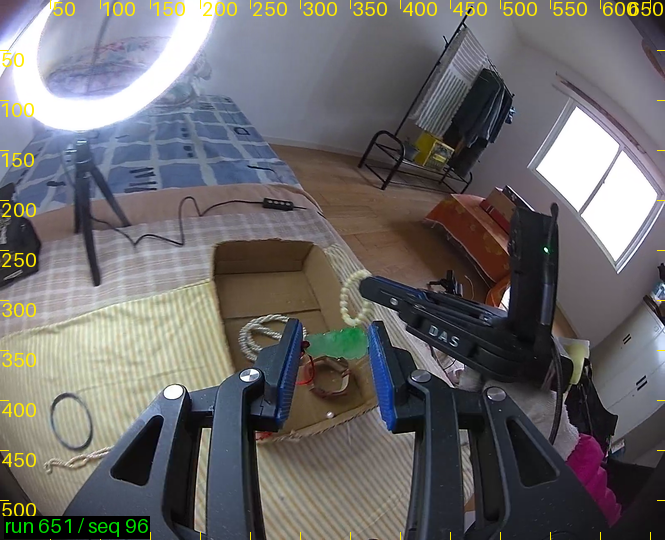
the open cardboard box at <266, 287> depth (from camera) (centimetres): 38.0
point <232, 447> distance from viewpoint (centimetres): 4.4
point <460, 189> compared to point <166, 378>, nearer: point <166, 378>
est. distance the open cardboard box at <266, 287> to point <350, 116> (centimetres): 185.3
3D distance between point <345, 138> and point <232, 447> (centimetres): 217.3
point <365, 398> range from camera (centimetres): 30.8
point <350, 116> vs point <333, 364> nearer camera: point <333, 364>
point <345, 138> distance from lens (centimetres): 193.6
